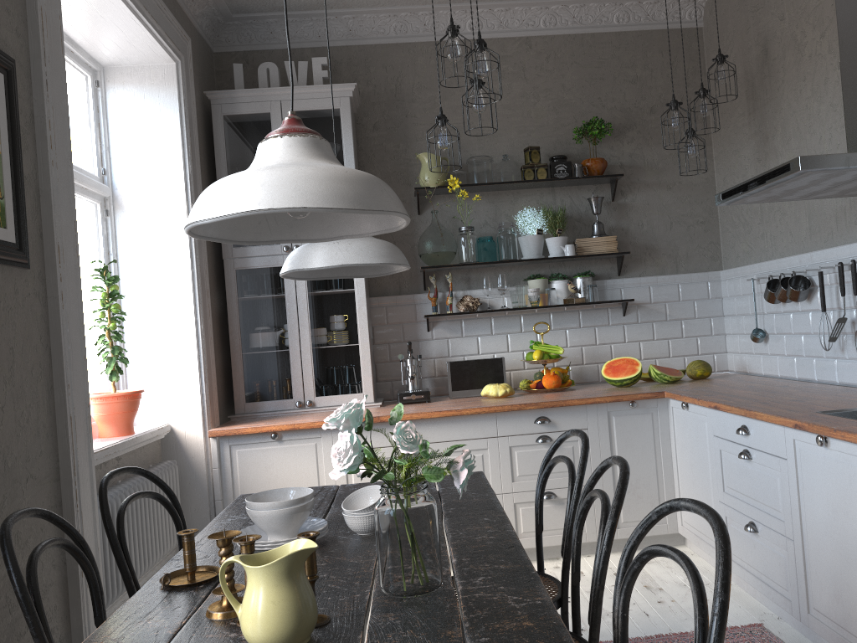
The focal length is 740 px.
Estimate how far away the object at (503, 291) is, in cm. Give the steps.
Endpoints: (501, 273), (504, 308)
True size ≈ 22.3 cm
Size in pixels = √((504 - 501)² + (308 - 273)²) = 35 px
Distance from the camera = focal length · true size / size in pixels = 740 · 22.3 / 35 = 471.5 cm
